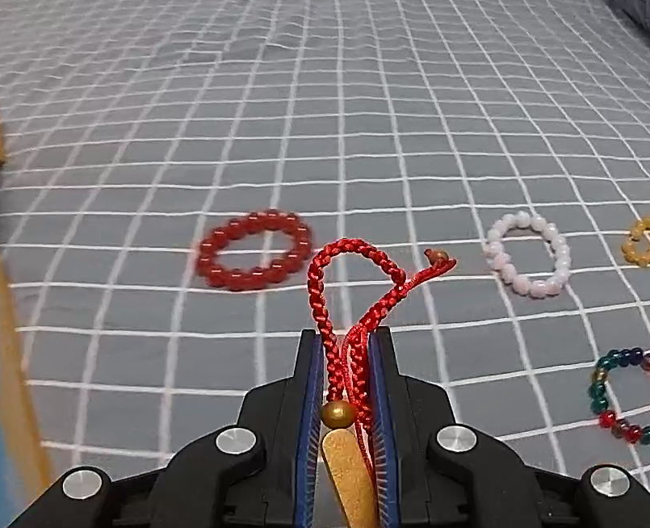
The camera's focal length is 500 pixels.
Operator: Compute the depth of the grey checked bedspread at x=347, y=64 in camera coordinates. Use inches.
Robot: In camera coordinates, the grey checked bedspread at x=347, y=64 has a depth of 22.1 in.
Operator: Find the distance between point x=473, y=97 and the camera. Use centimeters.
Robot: The camera is separated from point x=473, y=97 by 50.7 cm.
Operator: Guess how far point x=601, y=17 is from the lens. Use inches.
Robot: The camera is separated from point x=601, y=17 by 29.2 in.
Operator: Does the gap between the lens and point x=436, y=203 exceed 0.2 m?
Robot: Yes.
